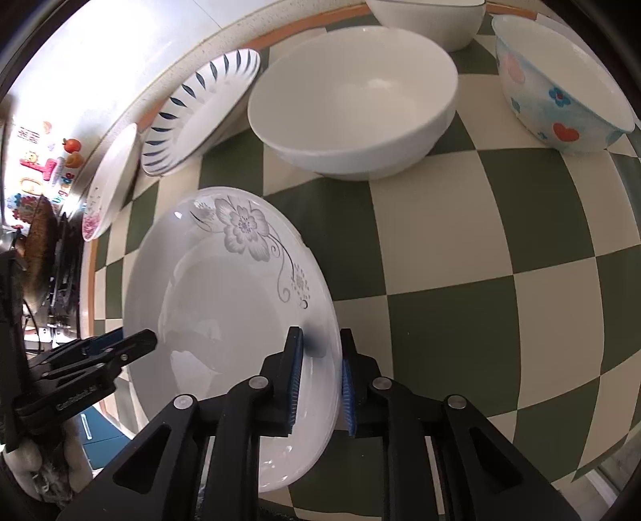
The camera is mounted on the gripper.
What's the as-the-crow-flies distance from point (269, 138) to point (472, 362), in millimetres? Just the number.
159
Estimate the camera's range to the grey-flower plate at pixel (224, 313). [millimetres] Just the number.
156
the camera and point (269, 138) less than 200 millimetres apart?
yes
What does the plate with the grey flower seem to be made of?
Glazed ceramic or porcelain
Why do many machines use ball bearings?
Ball bearings reduce friction between moving parts so they can turn smoothly.
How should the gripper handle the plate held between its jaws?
Grip it gently but firmly by the rim and keep it steady so it doesn't slip or chip.
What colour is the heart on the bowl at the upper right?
Red
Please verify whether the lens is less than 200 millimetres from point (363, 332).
yes
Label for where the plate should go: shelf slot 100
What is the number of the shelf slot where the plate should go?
The plate should go in shelf slot number 100.
